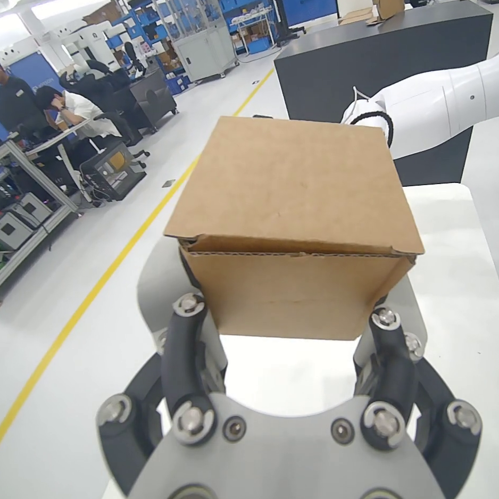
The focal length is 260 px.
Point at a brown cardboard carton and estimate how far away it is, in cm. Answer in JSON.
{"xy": [292, 222], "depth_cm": 8.3}
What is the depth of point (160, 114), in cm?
400.4
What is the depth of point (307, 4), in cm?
541.5
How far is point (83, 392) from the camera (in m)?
1.256
